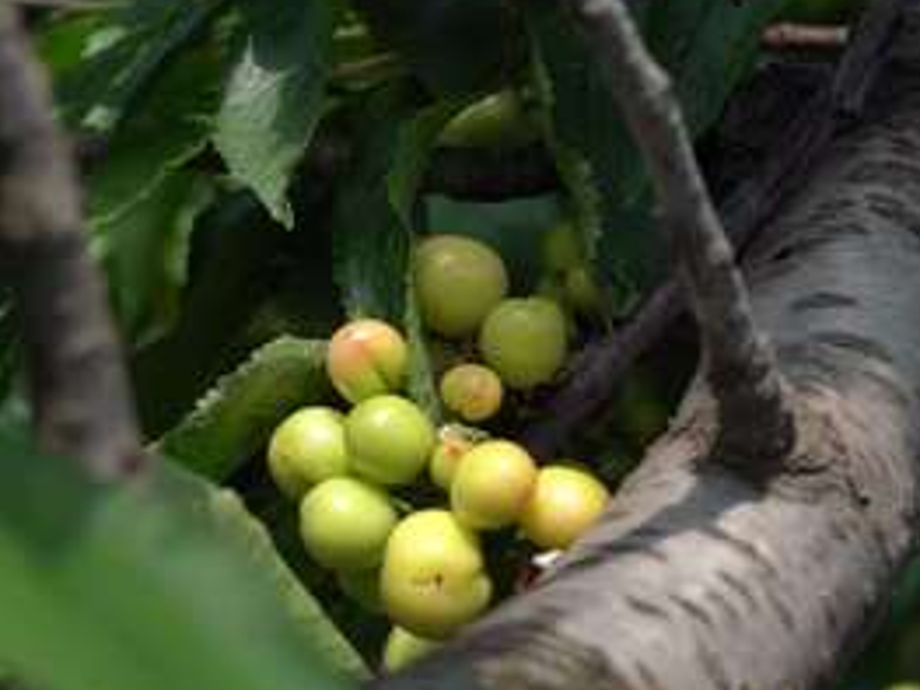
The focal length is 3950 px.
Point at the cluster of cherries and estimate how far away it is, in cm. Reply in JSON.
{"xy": [407, 446], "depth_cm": 59.5}
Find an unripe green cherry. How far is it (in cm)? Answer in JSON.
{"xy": [435, 576], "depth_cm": 57.3}
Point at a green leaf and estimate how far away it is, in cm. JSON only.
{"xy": [71, 600], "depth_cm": 37.8}
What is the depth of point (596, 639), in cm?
48.4
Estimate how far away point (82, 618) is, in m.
0.38
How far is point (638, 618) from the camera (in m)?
0.49
